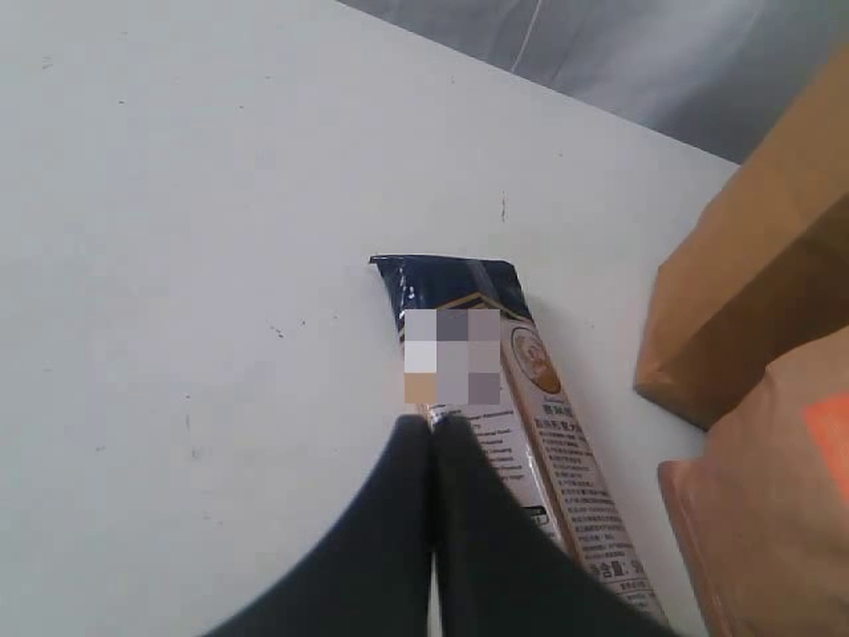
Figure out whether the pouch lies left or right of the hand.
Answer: right
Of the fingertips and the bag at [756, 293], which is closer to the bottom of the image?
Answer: the fingertips
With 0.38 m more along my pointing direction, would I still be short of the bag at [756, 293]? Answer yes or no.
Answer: no
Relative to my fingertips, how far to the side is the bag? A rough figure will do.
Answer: right 0.17 m
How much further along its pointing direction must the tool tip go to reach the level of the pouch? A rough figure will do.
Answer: 0.14 m
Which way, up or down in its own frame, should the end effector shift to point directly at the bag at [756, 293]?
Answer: down
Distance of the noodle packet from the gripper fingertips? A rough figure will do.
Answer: 0.22 m
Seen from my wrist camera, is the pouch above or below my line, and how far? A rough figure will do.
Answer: down 0.12 m
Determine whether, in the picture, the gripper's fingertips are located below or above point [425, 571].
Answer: above
